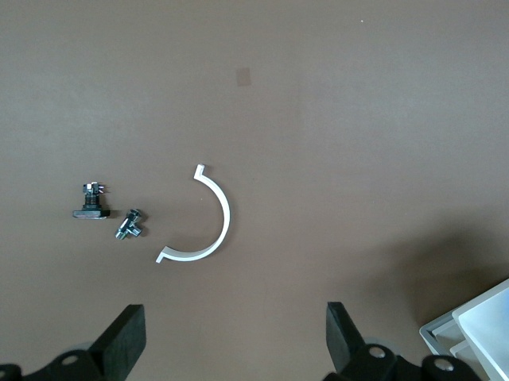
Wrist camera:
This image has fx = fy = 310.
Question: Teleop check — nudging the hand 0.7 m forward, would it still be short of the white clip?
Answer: No.

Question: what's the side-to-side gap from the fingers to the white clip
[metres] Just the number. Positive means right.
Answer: -0.150

